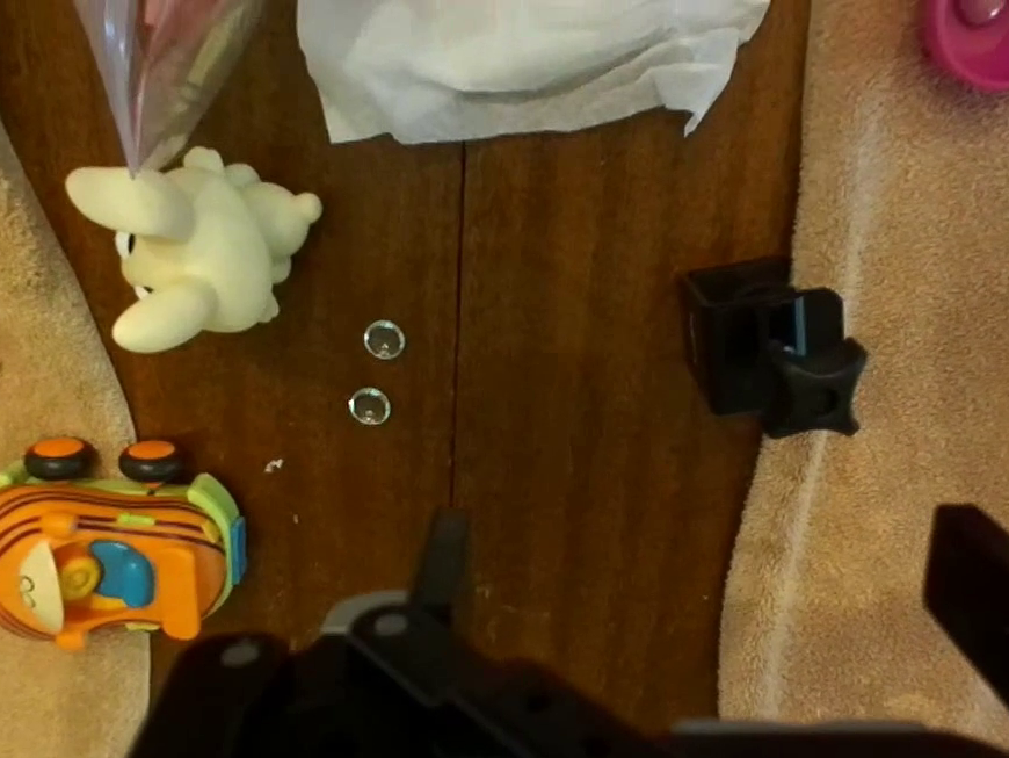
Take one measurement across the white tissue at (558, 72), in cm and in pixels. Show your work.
True size ≈ 17.3 cm
Edges: (309, 72), (731, 72)
Apparent size = 731 − 309 = 422 px
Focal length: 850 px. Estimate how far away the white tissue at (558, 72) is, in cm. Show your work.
Distance = focal length × true size ÷ apparent size = 850 × 17.3 ÷ 422 = 34.8 cm
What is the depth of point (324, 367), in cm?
40.9
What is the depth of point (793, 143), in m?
0.37
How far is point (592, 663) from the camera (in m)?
0.48
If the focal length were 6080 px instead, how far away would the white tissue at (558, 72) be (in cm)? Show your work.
Distance = focal length × true size ÷ apparent size = 6080 × 17.3 ÷ 422 = 249.3 cm
